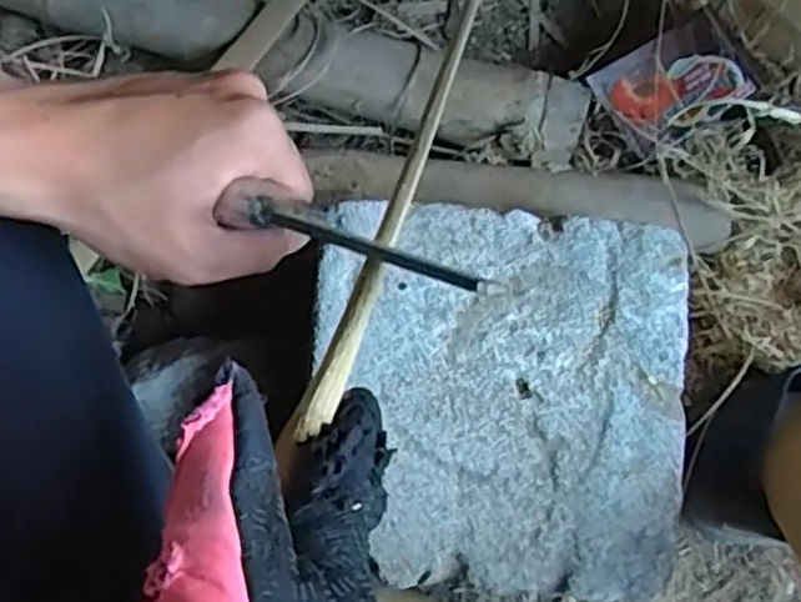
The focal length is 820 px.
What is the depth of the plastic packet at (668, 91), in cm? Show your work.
Opposite edges: (614, 123), (732, 51)
Actual size: about 8.6 cm
Size in pixels = sqrt((732 - 614)^2 + (123 - 51)^2) = 138 px
Distance = focal length * actual size / size in pixels = 820 * 8.6 / 138 = 51.1 cm
